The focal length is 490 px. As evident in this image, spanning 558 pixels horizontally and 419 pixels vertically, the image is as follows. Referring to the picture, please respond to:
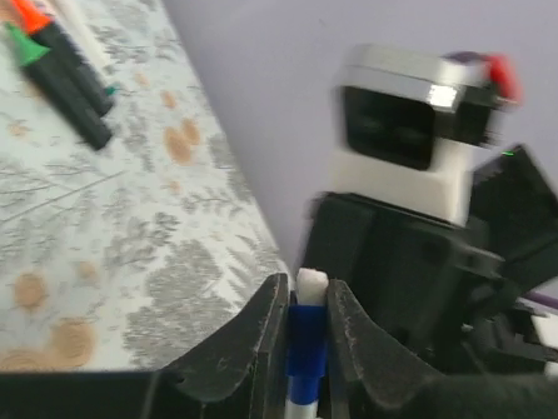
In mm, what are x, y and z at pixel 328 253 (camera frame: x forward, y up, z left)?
(187, -17, -19)

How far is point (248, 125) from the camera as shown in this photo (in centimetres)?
62.9

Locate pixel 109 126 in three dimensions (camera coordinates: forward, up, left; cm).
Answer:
(38.5, 6.3, 12.9)

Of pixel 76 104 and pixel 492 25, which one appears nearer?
pixel 76 104

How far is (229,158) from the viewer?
58.0cm

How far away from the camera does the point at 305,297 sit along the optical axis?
0.134 metres

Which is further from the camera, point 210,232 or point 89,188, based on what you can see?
point 210,232

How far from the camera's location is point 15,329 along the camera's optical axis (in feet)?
0.875

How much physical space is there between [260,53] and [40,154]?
1.124ft

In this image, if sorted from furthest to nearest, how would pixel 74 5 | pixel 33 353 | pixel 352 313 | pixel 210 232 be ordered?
1. pixel 210 232
2. pixel 74 5
3. pixel 33 353
4. pixel 352 313

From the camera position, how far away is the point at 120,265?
35.5cm

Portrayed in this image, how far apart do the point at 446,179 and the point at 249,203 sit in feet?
1.316

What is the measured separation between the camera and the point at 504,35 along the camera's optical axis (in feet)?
1.717

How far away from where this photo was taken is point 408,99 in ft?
0.556

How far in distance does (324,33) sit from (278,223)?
0.239 metres

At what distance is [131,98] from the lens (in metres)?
0.449

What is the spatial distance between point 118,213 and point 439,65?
0.895 feet

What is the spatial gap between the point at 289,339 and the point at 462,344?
117 mm

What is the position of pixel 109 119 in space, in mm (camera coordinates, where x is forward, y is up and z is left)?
(409, 73, 136)

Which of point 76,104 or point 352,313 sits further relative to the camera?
point 76,104

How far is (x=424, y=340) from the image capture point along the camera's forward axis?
188 millimetres

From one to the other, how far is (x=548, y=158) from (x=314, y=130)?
27.1 cm

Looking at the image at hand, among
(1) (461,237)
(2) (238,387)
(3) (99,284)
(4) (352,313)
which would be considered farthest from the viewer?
(3) (99,284)
